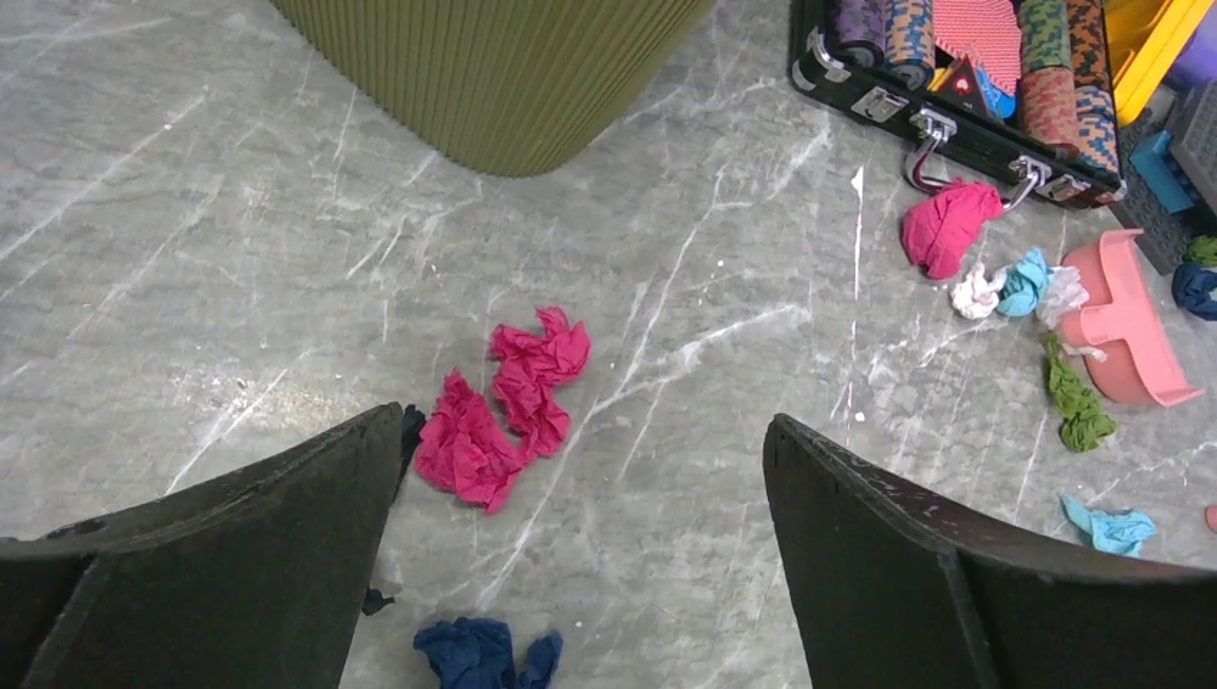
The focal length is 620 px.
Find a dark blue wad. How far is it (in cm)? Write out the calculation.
Location: (482, 653)
Edge pixels: (421, 653), (560, 653)
Size in the image = 560 - 421 = 139 px
Actual size ~ 6.2 cm
Depth = focal length * actual size / size in the image = 620 * 6.2 / 139 = 27.7 cm
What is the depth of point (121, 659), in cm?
6.5
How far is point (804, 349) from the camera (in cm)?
37.3
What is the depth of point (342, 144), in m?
0.30
